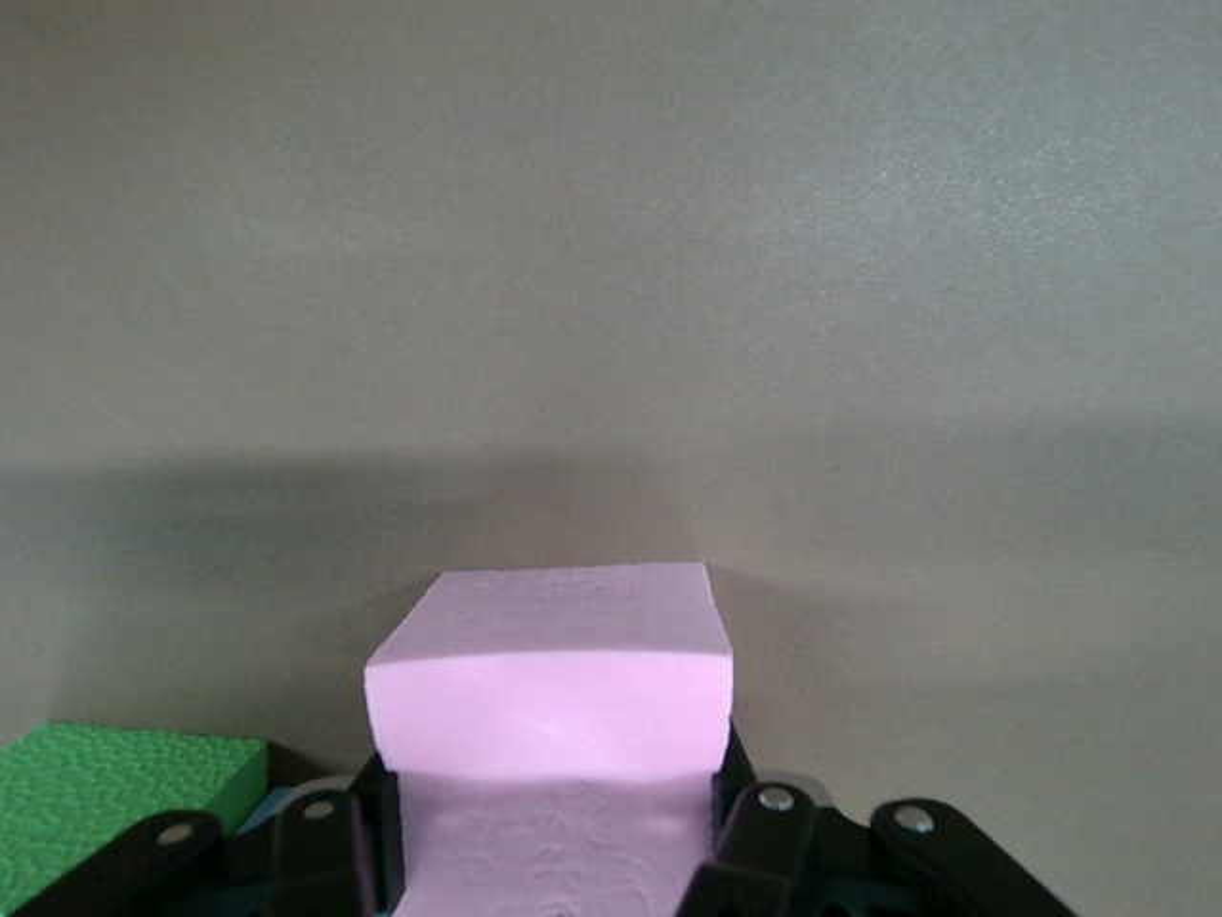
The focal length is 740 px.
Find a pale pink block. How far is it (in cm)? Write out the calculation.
Pixel: (524, 677)
Edge pixels: (365, 685), (731, 669)
Size in pixels = √((731 - 365)² + (685 - 669)²) = 366 px
True size ≈ 6.0 cm
Distance from the camera = focal length × true size / size in pixels = 740 × 6.0 / 366 = 12.1 cm
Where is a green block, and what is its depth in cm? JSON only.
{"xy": [79, 784], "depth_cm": 17.0}
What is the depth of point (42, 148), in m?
0.170
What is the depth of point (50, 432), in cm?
18.0
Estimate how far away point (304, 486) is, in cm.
17.9
